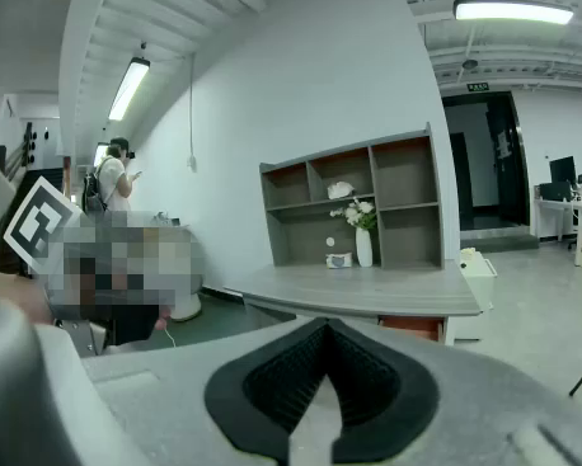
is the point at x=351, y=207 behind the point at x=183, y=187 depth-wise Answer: no
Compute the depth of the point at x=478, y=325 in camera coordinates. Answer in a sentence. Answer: I'd estimate 85.9 cm.
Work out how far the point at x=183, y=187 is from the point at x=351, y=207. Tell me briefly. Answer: About 173.0 cm.
